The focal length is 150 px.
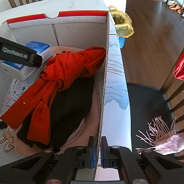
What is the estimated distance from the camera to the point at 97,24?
23.6 centimetres

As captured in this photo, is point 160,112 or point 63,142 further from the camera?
point 160,112

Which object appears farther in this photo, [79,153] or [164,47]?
[164,47]

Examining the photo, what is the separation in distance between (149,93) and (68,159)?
1.875 ft

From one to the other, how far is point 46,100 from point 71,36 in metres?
0.16

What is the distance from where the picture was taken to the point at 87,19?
0.752ft

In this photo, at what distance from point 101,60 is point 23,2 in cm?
115.9

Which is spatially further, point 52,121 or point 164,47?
point 164,47

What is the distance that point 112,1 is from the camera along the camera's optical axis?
43.98 inches

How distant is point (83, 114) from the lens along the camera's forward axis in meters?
0.21

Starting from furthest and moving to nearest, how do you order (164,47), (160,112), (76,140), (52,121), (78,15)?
(164,47) → (160,112) → (78,15) → (76,140) → (52,121)

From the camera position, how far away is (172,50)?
1.30 m

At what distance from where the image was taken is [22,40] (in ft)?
0.93

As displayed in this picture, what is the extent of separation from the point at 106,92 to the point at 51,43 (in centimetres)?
15.3

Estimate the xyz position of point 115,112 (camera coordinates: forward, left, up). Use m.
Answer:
(0.238, -0.039, -0.034)

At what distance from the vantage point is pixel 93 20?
22.9 centimetres

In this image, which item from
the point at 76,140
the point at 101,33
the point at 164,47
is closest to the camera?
the point at 76,140

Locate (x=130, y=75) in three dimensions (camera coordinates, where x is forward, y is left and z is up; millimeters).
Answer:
(1153, -308, 135)

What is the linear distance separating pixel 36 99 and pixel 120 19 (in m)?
1.23

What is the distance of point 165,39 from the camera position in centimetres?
138.9

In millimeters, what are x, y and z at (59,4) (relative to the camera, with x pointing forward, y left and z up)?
(444, 116, 313)

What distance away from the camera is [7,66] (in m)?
0.19

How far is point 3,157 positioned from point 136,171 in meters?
0.24
